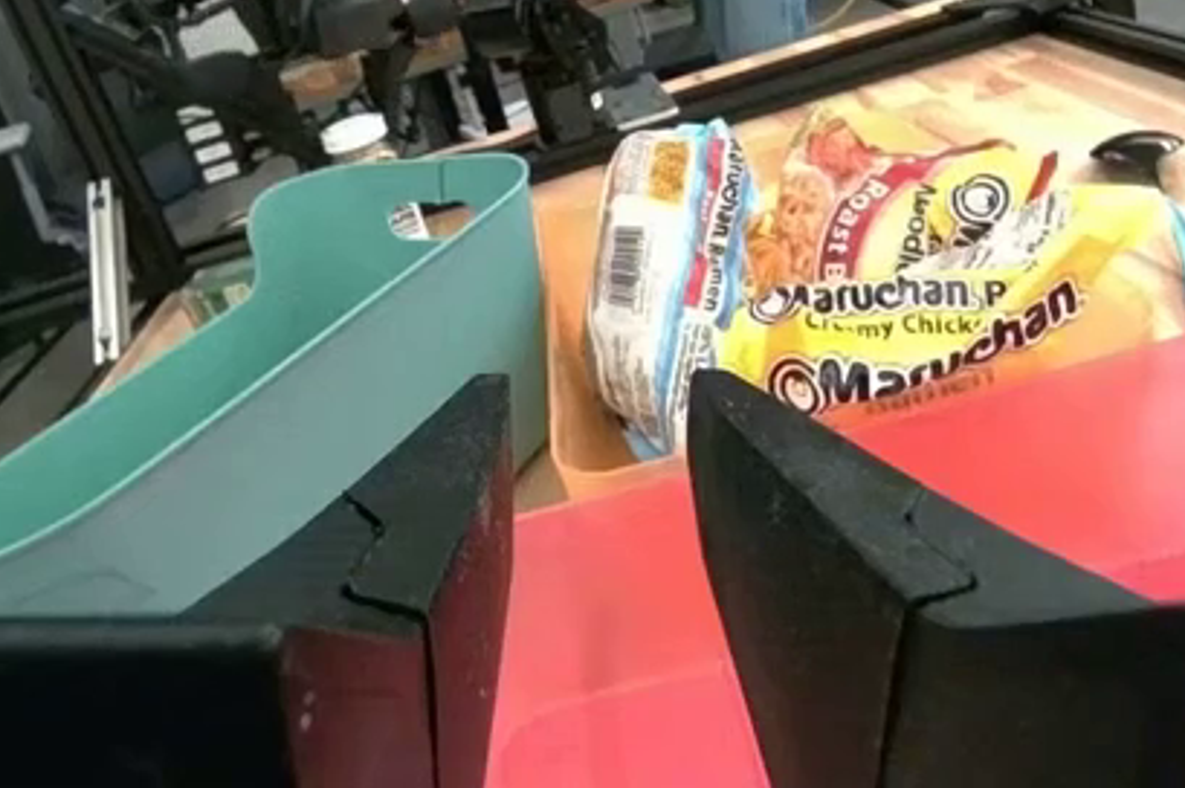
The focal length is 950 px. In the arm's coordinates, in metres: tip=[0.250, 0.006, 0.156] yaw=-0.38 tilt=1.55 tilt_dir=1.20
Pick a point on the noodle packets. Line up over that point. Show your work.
Noodle packets: pixel (879, 299)
Spot straight below the gripper: below the image
Gap right in the image: about 0.067 m
Gap up in the image: about 0.158 m
Image right, in the arm's axes = (cos(yaw), sin(yaw)) = (cos(-0.38), sin(-0.38)) = (0.929, -0.371)
Image up, in the arm's axes = (-sin(yaw), cos(yaw)) = (0.371, 0.929)
Move = gap right * image right + gap up * image up = 0.067 * (0.929, -0.371) + 0.158 * (0.371, 0.929) = (0.121, 0.122) m
Goal = tip + move = (0.250, 0.006) + (0.121, 0.122) = (0.371, 0.128) m
Length of the move = sqrt(0.121^2 + 0.122^2) = 0.172 m
Lined up before the move (within 0.02 m)? 0.172 >= 0.02, so no
